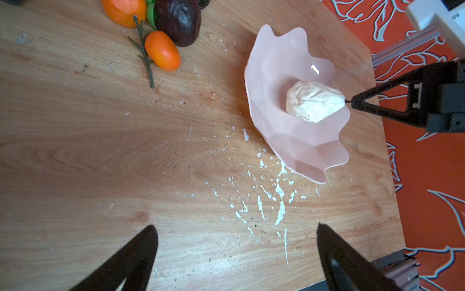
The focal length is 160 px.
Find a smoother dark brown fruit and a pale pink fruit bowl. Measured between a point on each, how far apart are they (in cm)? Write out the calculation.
Smoother dark brown fruit: pixel (180, 16), depth ≈ 19.0 cm
Pale pink fruit bowl: pixel (306, 143), depth ≈ 31.6 cm
Offset across the image ≈ 24.6 cm
Depth offset = 31.6 - 19.0 = 12.6 cm
Total distance = √(offset across the image² + depth offset²) = √(24.6² + 12.6²) = 27.6 cm
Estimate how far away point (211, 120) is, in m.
0.245
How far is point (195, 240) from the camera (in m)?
0.202
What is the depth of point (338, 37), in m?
0.547
